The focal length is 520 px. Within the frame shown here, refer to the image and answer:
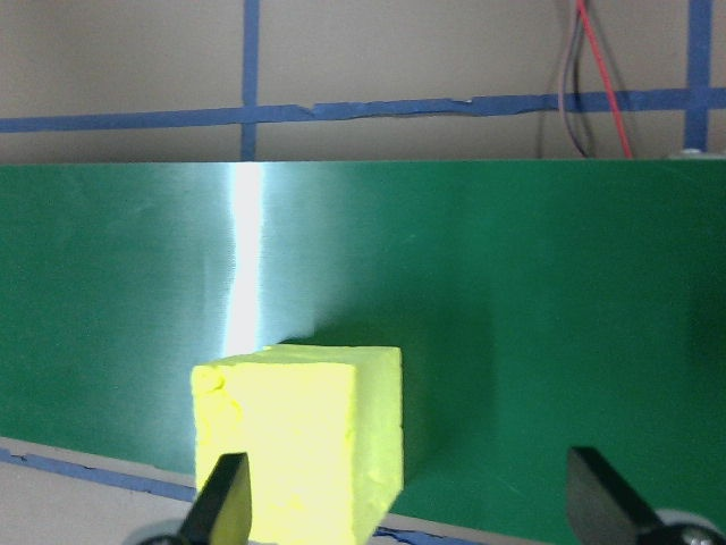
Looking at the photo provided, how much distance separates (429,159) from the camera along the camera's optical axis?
0.920 feet

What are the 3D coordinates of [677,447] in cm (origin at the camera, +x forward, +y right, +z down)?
(18.8, 11.2, 6.3)

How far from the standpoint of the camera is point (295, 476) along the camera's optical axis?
0.183 meters

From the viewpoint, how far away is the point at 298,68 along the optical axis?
300 mm

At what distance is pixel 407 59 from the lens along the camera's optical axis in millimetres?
281

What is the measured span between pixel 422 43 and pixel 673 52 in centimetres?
12.0

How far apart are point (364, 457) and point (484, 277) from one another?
0.081m

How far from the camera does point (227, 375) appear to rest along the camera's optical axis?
7.45 inches

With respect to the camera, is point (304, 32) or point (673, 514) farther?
point (304, 32)

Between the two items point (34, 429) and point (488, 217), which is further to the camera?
point (34, 429)

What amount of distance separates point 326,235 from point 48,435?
18.6cm

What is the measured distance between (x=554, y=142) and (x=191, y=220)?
181 mm

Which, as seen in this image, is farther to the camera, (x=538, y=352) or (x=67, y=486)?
(x=67, y=486)

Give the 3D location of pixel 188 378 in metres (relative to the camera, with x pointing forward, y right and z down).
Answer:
(0.247, -0.084, 0.050)

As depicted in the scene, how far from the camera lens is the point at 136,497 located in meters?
0.349

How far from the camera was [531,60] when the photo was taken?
26.3cm

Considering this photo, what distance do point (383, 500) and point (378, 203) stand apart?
4.59 inches

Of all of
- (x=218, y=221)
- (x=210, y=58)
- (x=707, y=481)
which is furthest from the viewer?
(x=210, y=58)

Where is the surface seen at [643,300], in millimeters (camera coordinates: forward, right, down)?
(190, 100, 10)

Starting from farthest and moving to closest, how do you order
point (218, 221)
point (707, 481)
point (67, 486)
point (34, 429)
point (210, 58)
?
point (67, 486) → point (210, 58) → point (34, 429) → point (218, 221) → point (707, 481)

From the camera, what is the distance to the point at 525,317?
0.202 meters

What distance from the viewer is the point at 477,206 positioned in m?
0.206

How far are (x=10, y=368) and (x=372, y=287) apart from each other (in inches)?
8.14
